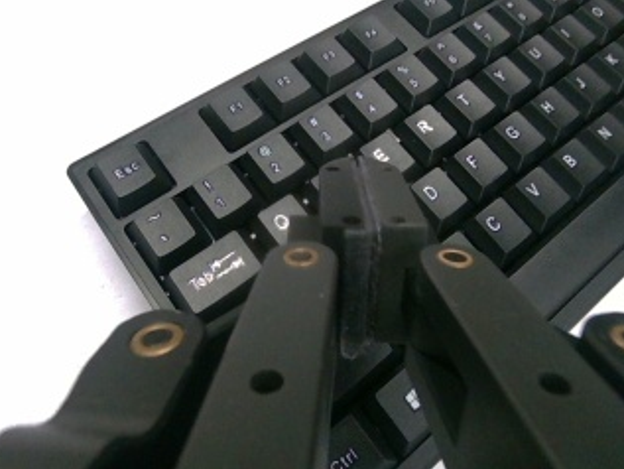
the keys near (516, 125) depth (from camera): 0.14m
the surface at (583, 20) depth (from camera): 0.16m
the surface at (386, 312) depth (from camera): 0.09m
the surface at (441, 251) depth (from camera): 0.08m
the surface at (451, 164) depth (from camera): 0.13m
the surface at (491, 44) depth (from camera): 0.15m
